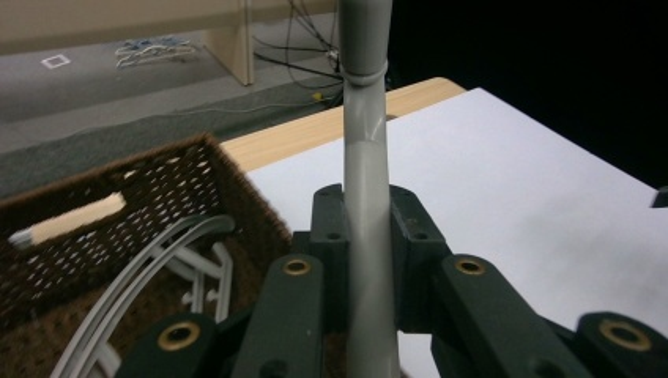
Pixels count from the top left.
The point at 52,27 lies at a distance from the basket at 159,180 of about 51.7 inches.
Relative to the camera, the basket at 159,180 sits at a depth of 12.5 inches.
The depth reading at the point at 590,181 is 21.7 inches.
